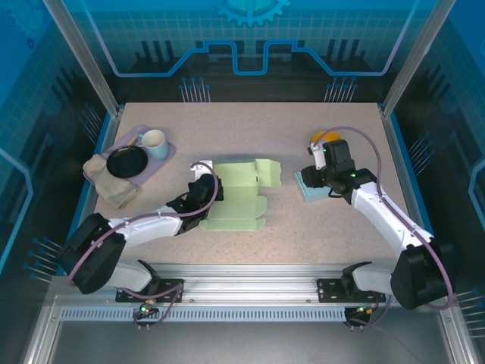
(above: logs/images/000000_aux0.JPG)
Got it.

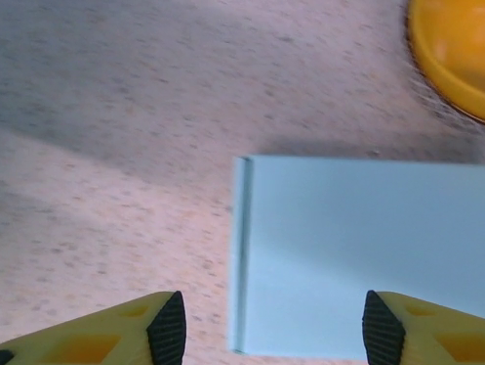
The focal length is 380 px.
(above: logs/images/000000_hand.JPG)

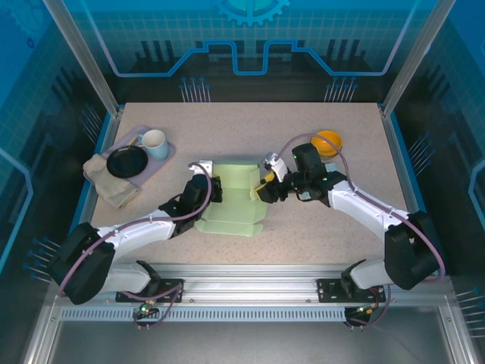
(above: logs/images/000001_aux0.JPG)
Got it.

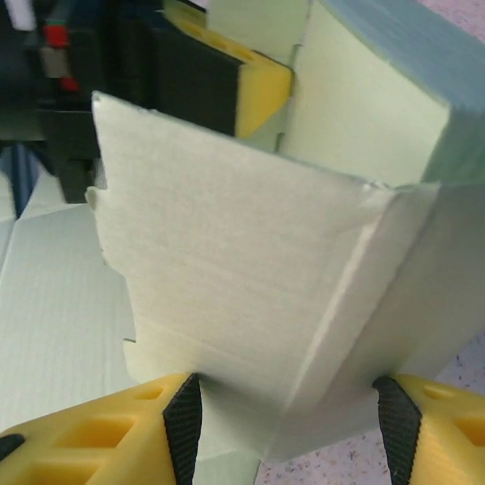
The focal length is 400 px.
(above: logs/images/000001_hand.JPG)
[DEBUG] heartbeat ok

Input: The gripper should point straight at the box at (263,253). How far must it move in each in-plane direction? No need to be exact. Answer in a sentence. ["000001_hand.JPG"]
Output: Move the gripper 5 millimetres to the left and 42 millimetres up.
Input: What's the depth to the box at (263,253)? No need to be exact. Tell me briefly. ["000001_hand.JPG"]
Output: Around 66 millimetres.
